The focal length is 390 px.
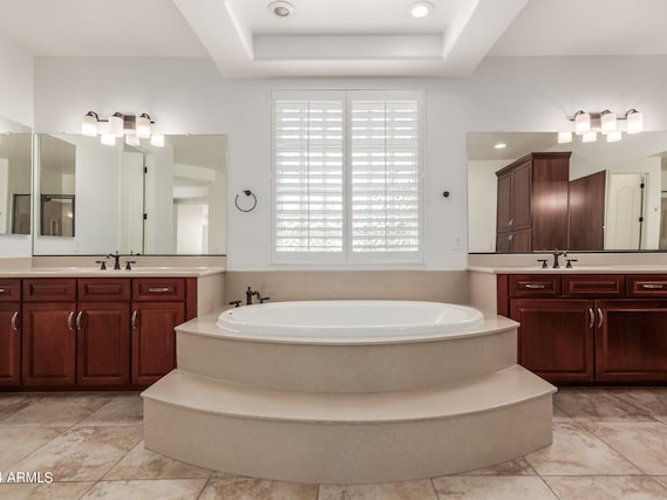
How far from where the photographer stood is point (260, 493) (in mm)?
1685

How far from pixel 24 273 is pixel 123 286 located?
68 centimetres

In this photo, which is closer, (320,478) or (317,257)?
(320,478)

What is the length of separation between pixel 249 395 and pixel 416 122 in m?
2.52

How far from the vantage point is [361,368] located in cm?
204

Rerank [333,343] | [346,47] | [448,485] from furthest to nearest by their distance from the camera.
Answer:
[346,47] → [333,343] → [448,485]

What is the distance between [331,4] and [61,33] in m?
2.12

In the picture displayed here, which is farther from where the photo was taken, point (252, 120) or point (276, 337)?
point (252, 120)

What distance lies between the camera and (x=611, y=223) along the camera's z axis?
327 cm

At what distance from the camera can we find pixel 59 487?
5.79 ft

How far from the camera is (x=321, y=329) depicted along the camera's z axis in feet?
6.96

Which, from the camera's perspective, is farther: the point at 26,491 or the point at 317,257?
the point at 317,257

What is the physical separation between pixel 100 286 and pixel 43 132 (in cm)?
162

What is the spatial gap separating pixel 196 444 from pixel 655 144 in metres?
4.12

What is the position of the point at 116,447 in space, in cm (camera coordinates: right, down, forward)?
(-114, 104, 211)

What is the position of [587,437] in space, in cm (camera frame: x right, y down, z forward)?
(140, 103, 212)

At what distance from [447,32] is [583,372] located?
8.76ft

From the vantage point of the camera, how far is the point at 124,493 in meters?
1.71

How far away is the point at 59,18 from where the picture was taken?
9.48 ft

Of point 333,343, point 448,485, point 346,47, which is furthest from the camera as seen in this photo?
point 346,47

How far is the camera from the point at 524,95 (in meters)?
3.32

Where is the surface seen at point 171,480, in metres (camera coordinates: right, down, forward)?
(-0.72, 1.04, 1.79)

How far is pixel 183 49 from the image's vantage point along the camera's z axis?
3.28 metres
